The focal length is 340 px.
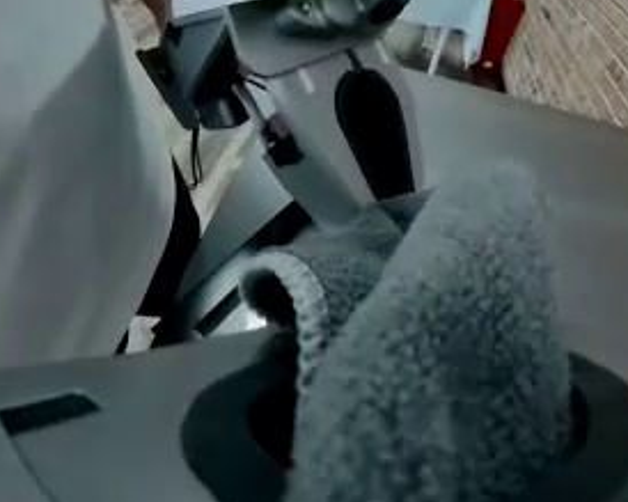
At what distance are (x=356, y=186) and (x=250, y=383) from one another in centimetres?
9.0

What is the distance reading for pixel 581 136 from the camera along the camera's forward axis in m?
0.463

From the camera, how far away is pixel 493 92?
1.696 ft

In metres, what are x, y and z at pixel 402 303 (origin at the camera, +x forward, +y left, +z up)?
(0.075, -0.018, -0.012)

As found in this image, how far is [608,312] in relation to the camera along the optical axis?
315 millimetres

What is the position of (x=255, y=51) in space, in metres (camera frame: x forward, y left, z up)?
(0.111, 0.024, 0.067)

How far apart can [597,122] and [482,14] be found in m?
0.874

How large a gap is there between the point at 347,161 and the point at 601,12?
4.330 feet

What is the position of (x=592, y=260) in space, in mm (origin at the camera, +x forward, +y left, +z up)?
(349, -336, -34)

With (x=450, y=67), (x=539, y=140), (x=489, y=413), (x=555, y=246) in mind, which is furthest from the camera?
(x=450, y=67)

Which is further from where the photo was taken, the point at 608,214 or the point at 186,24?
the point at 608,214

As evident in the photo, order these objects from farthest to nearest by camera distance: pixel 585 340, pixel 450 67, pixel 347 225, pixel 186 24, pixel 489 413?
pixel 450 67 > pixel 585 340 > pixel 347 225 > pixel 186 24 > pixel 489 413

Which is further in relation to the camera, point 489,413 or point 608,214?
point 608,214

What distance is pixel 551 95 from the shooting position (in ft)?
3.546

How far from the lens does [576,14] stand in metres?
0.864

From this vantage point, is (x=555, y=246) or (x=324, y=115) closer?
(x=324, y=115)

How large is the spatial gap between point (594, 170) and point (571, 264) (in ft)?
0.695

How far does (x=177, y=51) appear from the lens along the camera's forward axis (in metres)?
0.131

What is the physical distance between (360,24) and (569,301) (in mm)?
367

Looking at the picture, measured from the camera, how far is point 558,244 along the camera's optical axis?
1.190 feet

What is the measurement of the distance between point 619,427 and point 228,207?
389 millimetres

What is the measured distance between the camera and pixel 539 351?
2.63 inches

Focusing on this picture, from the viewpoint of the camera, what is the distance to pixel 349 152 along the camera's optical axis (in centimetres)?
14.5
